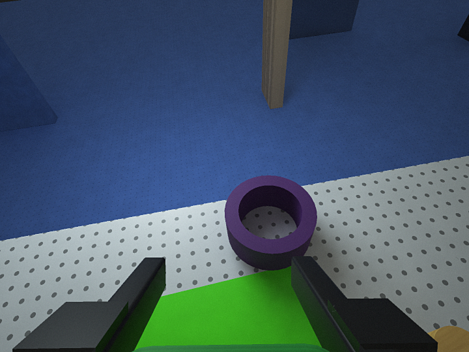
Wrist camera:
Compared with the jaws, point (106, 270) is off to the left.
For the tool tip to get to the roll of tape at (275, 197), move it 63 mm right, 12 mm up and 205 mm forward.
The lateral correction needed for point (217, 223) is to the left.
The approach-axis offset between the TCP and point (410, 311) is 116 mm.
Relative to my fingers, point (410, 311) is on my right.
